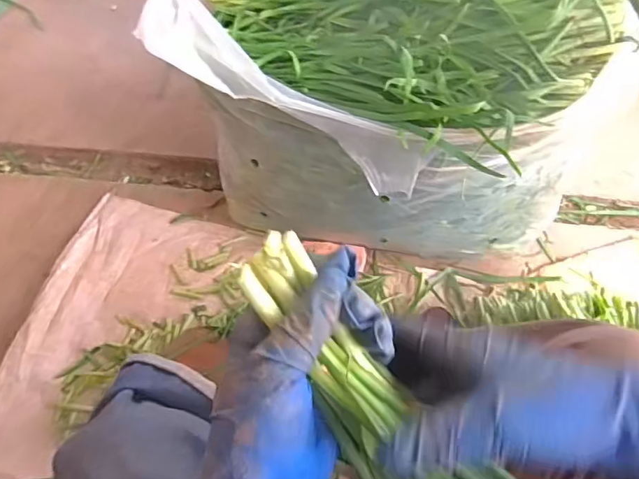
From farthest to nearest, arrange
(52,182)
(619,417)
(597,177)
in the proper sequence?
1. (52,182)
2. (597,177)
3. (619,417)

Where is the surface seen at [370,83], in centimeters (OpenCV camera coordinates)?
(6.6, -19.7, 59.9)

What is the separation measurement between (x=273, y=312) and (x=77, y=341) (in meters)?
0.750

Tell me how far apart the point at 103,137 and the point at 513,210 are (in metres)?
0.944

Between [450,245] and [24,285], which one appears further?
[24,285]

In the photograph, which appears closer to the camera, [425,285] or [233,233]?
[425,285]

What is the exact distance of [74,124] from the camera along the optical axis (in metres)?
1.202

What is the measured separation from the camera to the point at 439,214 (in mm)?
736

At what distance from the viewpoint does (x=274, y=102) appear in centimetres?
62.4

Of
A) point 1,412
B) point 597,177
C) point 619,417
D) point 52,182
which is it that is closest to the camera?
point 619,417

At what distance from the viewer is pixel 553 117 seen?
539 mm

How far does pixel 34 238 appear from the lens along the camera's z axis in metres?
1.039

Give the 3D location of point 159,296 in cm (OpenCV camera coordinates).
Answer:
(-29.0, 10.4, 91.1)

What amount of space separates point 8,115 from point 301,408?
1280mm

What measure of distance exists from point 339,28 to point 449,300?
1.589ft

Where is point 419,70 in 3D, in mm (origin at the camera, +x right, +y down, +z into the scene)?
(124, -206, 575)

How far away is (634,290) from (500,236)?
31.2cm

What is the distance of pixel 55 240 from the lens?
104.2cm

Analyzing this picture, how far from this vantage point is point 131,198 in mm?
1019

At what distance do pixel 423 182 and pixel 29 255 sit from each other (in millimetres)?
817

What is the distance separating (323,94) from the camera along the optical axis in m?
0.619

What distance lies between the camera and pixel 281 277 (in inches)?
10.19

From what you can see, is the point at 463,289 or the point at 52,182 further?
the point at 52,182
